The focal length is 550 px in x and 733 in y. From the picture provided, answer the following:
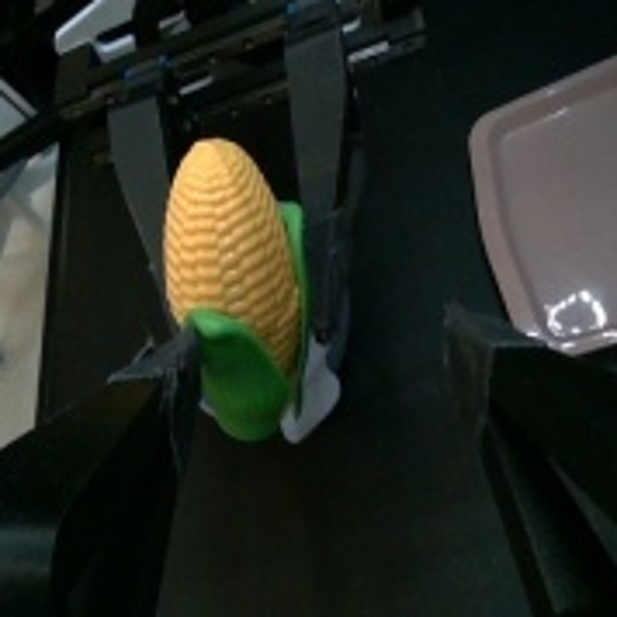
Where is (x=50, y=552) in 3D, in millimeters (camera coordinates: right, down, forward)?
(-34, 24, 71)

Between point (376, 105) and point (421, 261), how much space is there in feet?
0.37

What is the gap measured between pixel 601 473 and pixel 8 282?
1.41m

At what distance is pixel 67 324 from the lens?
1.461 feet

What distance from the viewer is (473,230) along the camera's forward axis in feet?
1.06

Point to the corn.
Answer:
(230, 247)

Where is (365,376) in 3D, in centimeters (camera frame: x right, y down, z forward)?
(3.3, 2.9, 31.9)

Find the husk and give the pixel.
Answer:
[230,379]

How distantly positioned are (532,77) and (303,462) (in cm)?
23.2

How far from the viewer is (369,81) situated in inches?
16.02

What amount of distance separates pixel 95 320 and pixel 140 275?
4.6 cm

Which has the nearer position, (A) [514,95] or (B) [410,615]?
(B) [410,615]

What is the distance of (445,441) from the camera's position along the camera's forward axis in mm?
286

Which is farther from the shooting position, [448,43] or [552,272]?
[448,43]

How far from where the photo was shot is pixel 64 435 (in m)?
0.09

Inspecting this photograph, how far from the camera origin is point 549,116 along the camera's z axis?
1.080 ft

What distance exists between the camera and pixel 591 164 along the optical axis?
0.31 meters

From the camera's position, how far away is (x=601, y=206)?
0.970 feet

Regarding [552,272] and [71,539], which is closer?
[71,539]
